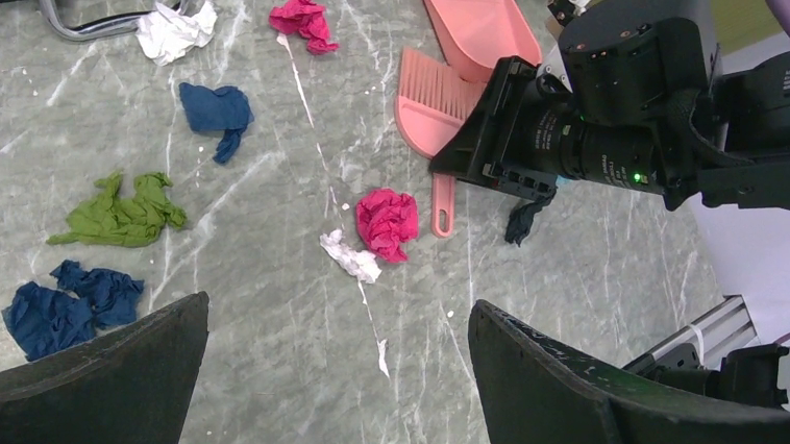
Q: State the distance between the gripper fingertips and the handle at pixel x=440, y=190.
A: ~322 millimetres
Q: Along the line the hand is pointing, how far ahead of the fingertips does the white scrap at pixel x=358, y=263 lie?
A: ~153 millimetres
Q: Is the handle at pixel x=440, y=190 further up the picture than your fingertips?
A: yes
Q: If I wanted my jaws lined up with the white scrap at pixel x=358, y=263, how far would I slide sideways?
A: right 7 millimetres
